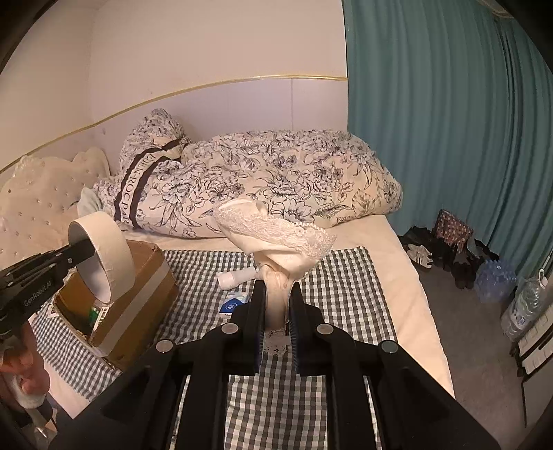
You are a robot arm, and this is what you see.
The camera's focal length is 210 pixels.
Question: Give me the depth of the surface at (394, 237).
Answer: It's about 62.8 centimeters away.

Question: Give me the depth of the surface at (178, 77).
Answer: It's about 102.4 centimeters away.

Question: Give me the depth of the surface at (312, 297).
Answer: It's about 47.4 centimeters away.

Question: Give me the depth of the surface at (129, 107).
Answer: It's about 113.8 centimeters away.

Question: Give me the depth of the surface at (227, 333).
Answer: It's about 7.2 centimeters away.

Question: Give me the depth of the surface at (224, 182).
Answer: It's about 68.9 centimeters away.

